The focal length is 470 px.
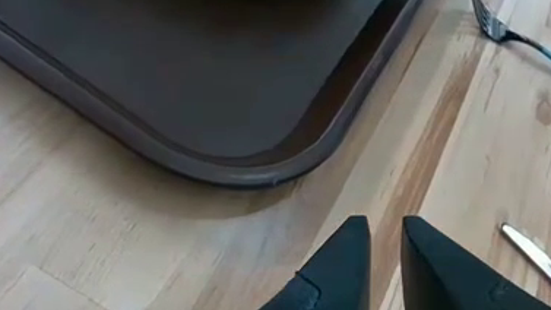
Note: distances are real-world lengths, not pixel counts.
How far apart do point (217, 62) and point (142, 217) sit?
85mm

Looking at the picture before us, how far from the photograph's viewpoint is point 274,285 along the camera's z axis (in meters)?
0.207

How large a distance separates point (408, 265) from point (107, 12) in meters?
0.195

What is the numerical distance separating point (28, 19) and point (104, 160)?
0.070m

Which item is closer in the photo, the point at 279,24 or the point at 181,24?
the point at 181,24

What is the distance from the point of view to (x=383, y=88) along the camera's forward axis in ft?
0.917

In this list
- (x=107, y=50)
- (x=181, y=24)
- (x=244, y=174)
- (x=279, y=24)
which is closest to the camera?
(x=244, y=174)

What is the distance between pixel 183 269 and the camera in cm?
19.8

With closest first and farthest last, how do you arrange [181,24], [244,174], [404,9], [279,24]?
[244,174], [181,24], [279,24], [404,9]

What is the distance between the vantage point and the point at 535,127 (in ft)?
1.041

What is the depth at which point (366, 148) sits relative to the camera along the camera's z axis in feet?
0.840

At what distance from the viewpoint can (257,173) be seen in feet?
0.672

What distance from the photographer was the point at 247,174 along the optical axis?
202 mm

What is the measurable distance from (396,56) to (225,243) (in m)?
0.166

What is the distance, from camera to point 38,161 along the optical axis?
0.197m

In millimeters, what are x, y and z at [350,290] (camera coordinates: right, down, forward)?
(11, 20, 70)

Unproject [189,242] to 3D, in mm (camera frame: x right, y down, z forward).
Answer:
(-35, 36, 203)

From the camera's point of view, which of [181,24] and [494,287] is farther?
[181,24]

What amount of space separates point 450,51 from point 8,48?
25.6cm

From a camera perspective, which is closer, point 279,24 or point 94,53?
point 94,53

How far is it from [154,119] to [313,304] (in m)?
0.166

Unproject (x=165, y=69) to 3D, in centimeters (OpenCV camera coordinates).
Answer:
(-5.0, -4.0, 23.0)

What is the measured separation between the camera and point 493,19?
1.145 ft
